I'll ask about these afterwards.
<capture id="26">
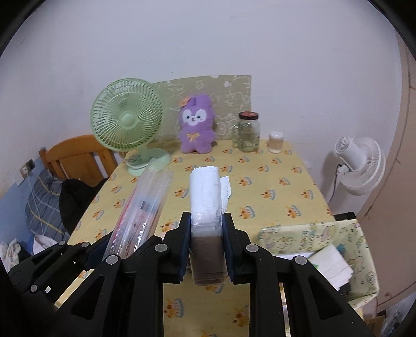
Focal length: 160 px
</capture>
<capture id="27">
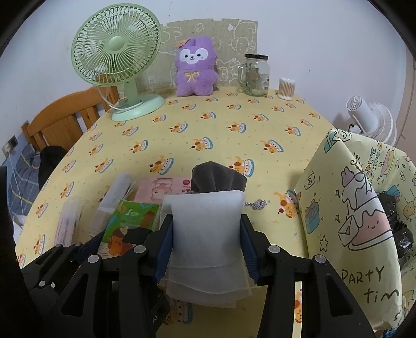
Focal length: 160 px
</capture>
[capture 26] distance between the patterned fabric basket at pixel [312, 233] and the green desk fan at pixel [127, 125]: 462 millimeters
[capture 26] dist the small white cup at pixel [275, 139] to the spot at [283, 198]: 251 millimeters
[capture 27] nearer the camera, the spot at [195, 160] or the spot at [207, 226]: the spot at [207, 226]
